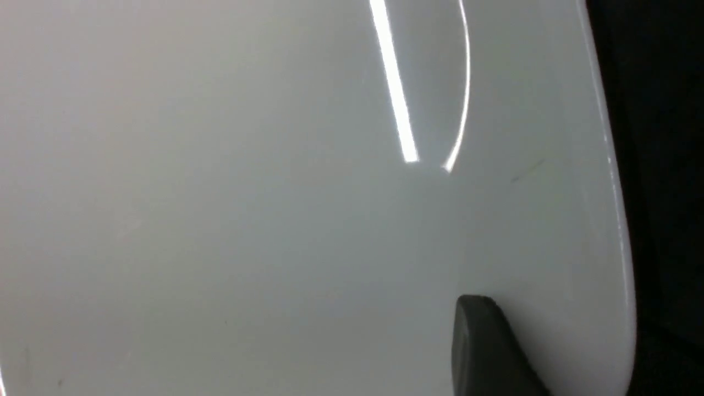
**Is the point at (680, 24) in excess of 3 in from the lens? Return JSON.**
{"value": true}

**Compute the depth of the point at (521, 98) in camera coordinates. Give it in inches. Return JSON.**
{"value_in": 4.9}

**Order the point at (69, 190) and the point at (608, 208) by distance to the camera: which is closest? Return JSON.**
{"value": "point at (608, 208)"}

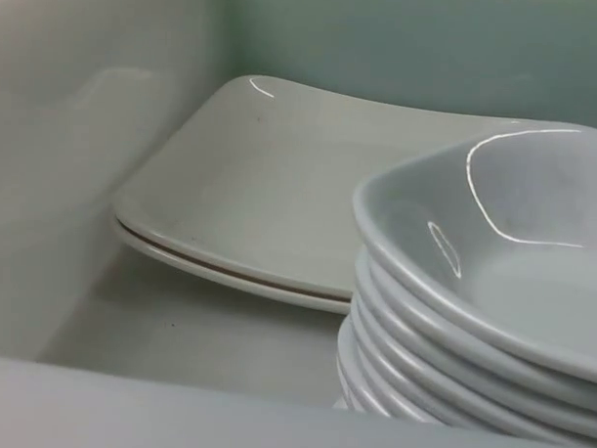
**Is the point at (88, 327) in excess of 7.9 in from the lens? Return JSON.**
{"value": true}

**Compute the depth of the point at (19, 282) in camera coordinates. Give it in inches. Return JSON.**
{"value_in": 15.0}

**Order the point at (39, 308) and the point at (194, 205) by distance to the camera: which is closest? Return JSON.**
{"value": "point at (39, 308)"}

